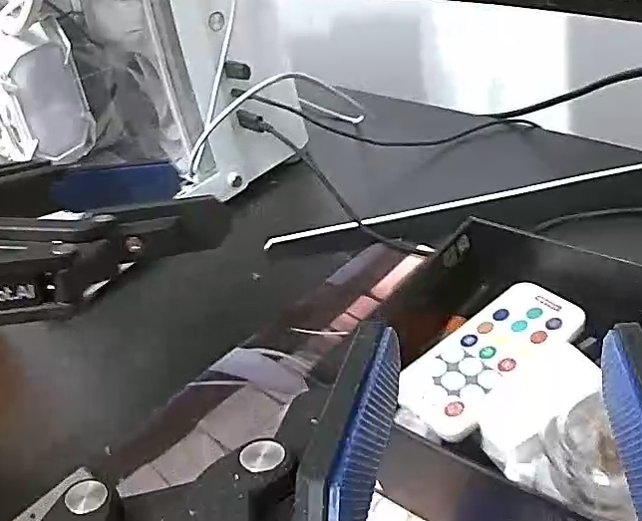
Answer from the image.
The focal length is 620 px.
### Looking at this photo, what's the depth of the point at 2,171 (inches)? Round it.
Depth: 10 in.

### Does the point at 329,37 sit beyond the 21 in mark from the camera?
Yes

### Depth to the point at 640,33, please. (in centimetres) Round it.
It's roughly 51 cm from the lens.

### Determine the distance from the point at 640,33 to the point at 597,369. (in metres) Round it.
Straight line: 0.44 m.

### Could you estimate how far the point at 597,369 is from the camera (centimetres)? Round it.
About 23 cm from the camera.

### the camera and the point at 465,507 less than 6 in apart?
No

